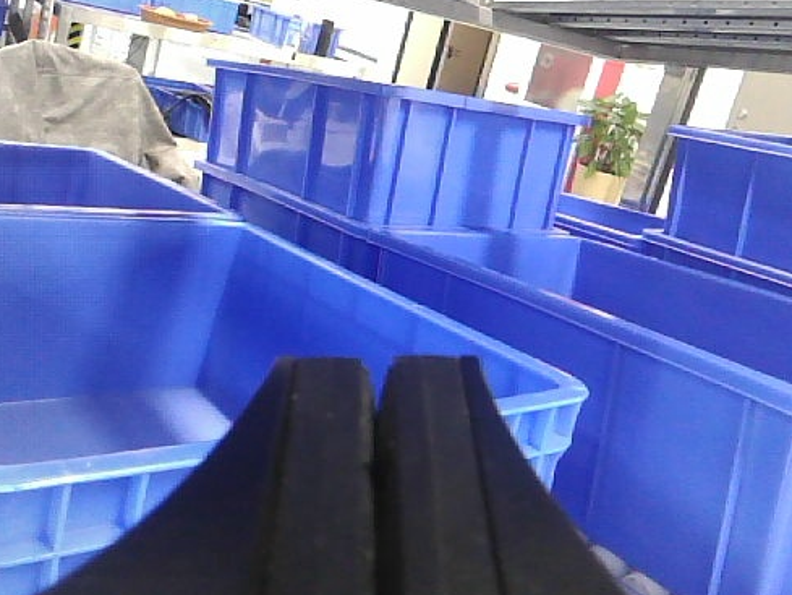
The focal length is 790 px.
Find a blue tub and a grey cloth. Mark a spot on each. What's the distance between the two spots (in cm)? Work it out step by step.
Blue tub: at (384, 154), depth ~ 86.8 cm
Grey cloth: at (57, 94), depth ~ 199.5 cm
Offset in the image plane ~ 80.7 cm
Depth offset = 199.5 - 86.8 = 112.7 cm
Total distance = sqrt(offset in the image plane**2 + depth offset**2) = sqrt(80.7**2 + 112.7**2) = 138.6 cm
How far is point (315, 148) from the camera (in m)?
0.94
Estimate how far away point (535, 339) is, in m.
0.64
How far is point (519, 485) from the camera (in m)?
0.09
